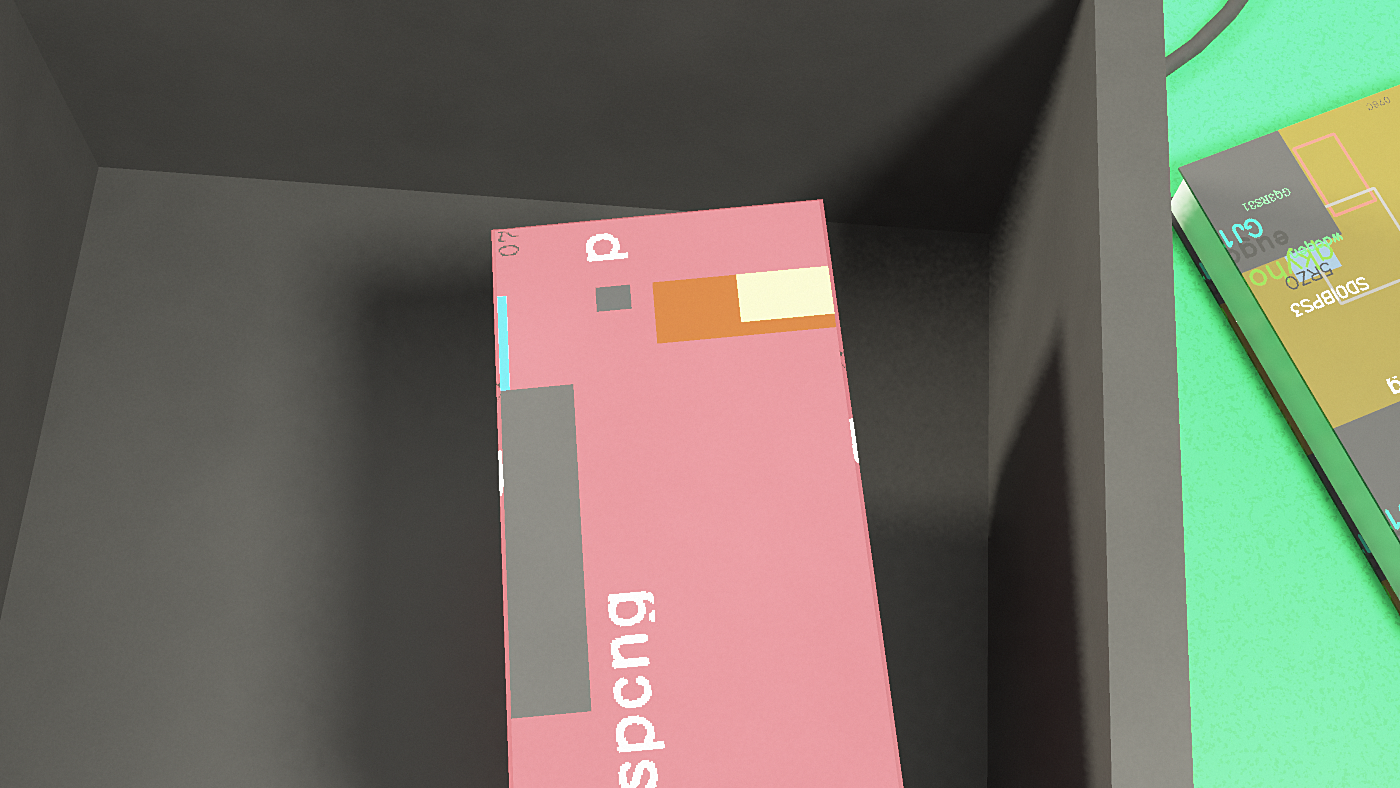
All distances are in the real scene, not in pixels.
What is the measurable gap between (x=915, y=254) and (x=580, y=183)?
8.8 cm

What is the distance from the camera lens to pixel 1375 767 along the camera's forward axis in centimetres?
44.1

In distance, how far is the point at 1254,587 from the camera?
18.00 inches

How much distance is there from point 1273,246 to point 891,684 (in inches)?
5.84

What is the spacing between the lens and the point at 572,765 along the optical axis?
312 mm

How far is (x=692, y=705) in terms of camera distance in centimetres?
31.6

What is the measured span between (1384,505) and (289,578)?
0.26 metres

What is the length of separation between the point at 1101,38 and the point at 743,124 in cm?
10.1

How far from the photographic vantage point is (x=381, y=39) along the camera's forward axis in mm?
423

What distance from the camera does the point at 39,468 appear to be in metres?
0.45

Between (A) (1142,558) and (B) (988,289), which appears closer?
(A) (1142,558)

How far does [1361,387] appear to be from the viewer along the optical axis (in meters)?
0.46

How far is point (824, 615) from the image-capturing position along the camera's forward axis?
0.32m

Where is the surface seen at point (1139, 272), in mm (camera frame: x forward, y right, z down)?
(354, 83, -23)

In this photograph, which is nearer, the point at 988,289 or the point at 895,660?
the point at 895,660

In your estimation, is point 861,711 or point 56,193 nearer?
point 861,711

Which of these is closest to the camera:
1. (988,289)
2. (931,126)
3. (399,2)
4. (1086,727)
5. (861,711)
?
(861,711)

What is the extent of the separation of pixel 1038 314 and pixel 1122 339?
6.5 centimetres

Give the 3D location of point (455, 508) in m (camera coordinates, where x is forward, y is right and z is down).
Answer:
(0.454, -0.059, 0.028)

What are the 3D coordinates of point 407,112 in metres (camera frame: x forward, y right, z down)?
(0.452, -0.070, -0.068)

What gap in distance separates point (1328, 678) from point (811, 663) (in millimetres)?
187

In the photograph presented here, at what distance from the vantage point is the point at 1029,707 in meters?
0.39

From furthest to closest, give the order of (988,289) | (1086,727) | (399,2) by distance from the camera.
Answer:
1. (988,289)
2. (399,2)
3. (1086,727)
